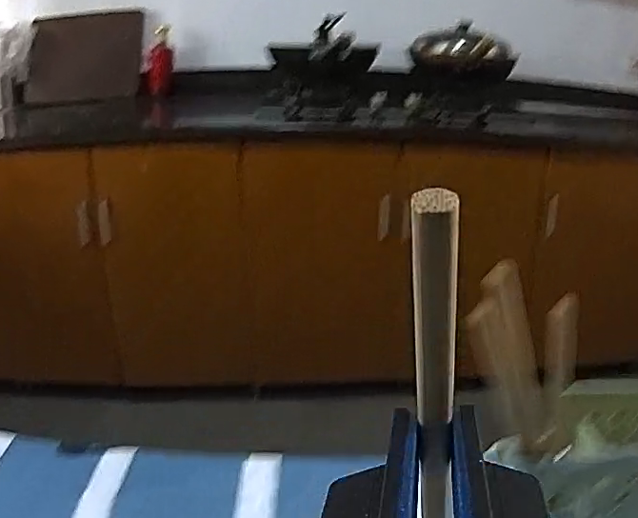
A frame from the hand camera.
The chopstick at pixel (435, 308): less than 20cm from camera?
Yes.
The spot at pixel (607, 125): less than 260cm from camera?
Yes.
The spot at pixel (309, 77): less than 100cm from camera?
No.
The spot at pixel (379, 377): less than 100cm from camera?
No.
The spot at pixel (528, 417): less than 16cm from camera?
No.
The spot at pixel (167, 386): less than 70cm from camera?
No.
